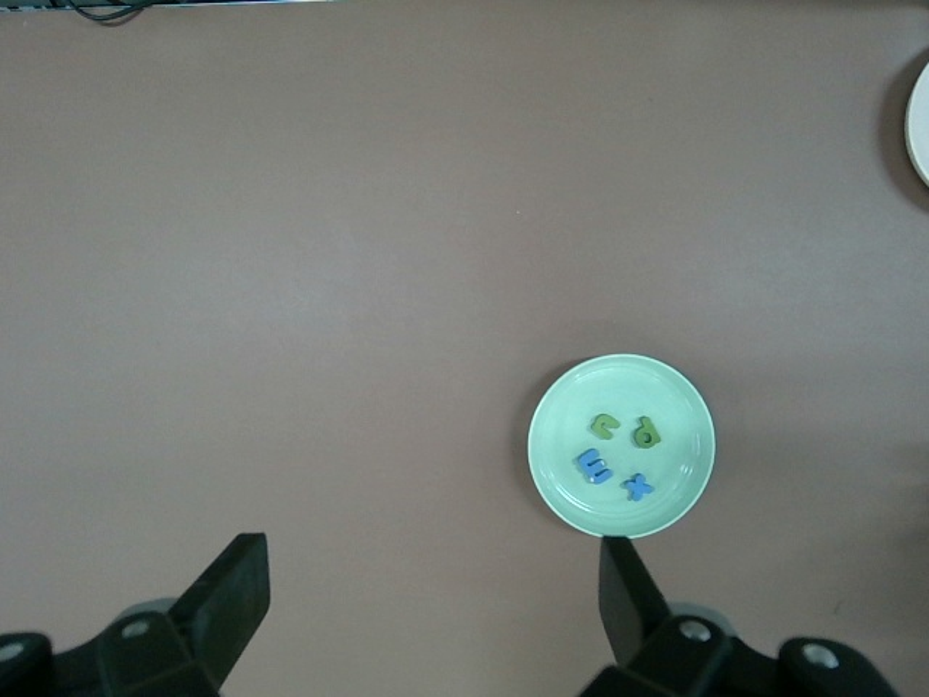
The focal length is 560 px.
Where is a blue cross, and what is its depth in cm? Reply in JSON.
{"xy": [636, 485], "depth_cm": 61.5}
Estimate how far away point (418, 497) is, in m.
0.631
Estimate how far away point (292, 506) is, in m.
0.633
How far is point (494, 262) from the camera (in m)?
0.618
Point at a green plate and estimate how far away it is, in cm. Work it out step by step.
Pixel: (624, 385)
Edges: (529, 445), (714, 445)
Span in the image = 714 − 529 = 185 px
Actual span ≈ 19.8 cm
Distance = focal length × actual span ÷ span in the image = 560 × 19.8 ÷ 185 = 59.9 cm
